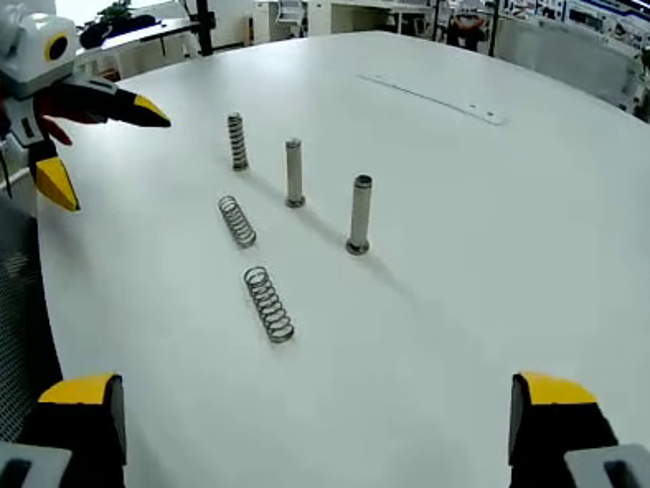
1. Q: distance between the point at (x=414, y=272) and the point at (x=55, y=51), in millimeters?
My estimate is 343 millimeters.
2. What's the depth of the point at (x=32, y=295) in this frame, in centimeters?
Somewhere near 21.3 centimeters.
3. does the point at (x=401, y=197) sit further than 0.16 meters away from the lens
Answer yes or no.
Yes
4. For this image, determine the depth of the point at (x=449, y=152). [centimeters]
Roughly 37.2 centimeters from the viewpoint.
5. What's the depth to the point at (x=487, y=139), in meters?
It's about 0.406 meters away.
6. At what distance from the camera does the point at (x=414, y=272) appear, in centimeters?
It's roughly 23.6 centimeters from the lens.
